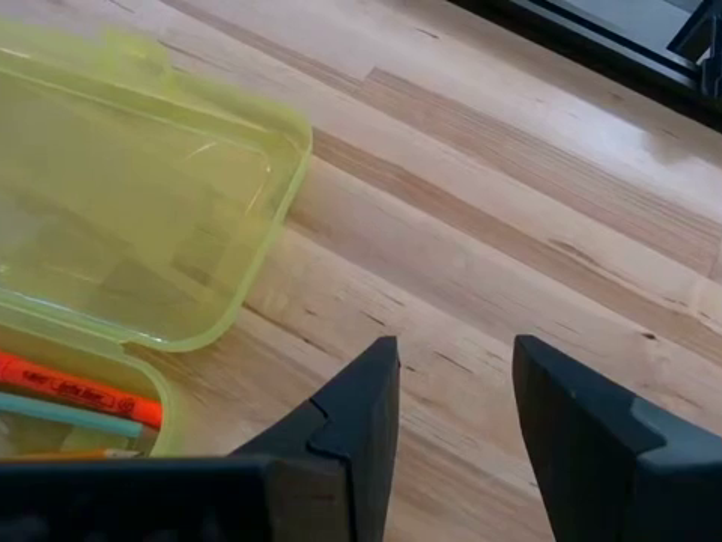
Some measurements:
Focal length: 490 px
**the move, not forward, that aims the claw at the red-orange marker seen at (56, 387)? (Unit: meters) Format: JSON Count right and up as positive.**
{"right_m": -0.171, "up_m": -0.067}

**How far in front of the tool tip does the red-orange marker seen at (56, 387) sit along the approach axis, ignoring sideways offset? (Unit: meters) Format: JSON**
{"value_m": 0.085}

